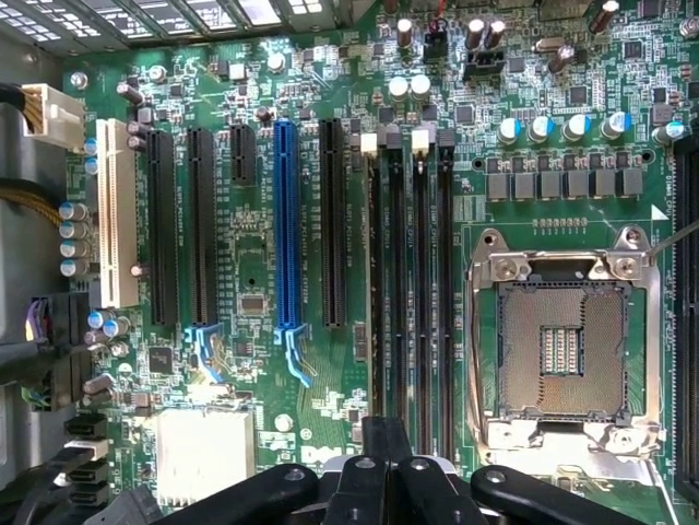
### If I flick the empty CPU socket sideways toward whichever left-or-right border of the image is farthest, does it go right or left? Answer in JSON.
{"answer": "left"}

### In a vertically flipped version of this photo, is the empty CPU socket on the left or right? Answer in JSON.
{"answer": "right"}

